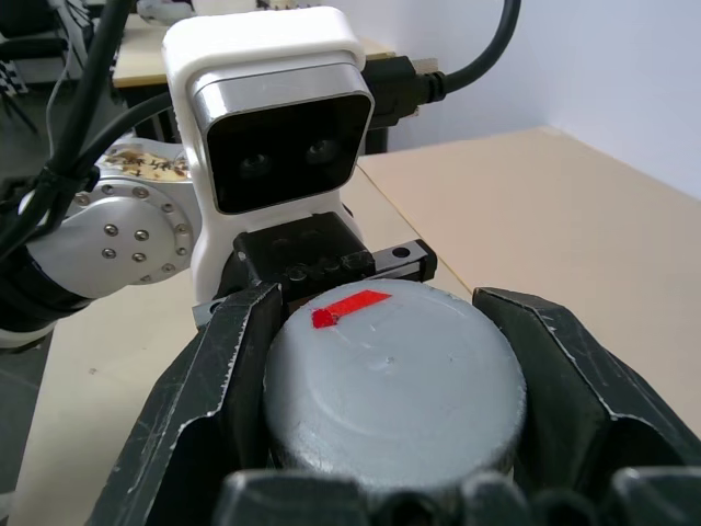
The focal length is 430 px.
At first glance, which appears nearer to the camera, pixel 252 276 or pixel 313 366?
pixel 313 366

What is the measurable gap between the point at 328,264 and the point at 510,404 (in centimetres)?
6.8

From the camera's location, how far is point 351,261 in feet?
0.41

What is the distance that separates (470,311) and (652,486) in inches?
1.60

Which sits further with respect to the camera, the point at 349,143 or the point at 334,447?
the point at 349,143

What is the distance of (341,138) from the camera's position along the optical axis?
11.6cm

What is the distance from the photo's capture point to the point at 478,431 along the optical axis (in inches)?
2.59

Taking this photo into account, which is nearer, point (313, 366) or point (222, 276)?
point (313, 366)

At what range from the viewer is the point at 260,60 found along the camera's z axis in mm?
99

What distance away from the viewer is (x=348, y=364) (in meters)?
0.08

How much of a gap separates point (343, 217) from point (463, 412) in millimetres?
94

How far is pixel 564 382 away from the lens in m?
0.07

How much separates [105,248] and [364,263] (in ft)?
0.41

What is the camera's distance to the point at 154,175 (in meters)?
0.18

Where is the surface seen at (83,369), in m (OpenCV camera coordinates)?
(-0.217, 0.090, 0.361)

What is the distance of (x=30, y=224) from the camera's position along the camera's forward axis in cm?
13.9

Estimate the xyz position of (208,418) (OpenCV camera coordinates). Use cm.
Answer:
(-1.8, 2.1, 5.8)
